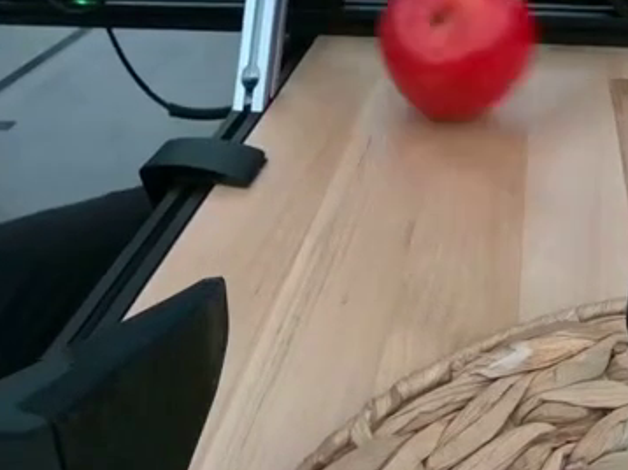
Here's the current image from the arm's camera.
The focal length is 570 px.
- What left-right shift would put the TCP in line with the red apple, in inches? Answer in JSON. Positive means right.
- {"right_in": 0.9}
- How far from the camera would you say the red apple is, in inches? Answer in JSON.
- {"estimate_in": 10.8}
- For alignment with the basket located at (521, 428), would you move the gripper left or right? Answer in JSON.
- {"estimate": "right"}
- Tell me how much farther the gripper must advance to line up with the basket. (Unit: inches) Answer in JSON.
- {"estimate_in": 1.4}
